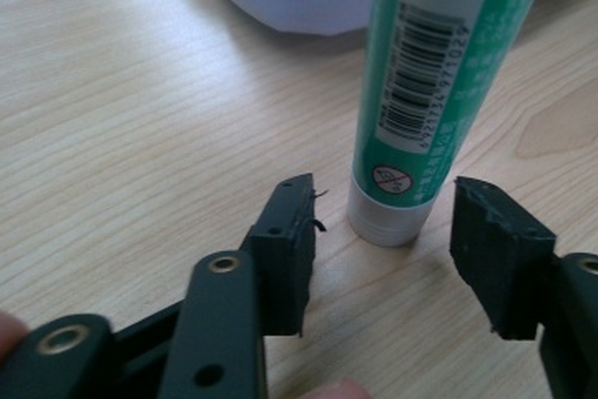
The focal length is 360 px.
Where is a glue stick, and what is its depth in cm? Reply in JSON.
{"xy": [441, 40], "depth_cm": 5.1}
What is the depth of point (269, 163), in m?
0.127
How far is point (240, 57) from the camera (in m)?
0.156
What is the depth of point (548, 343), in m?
0.065
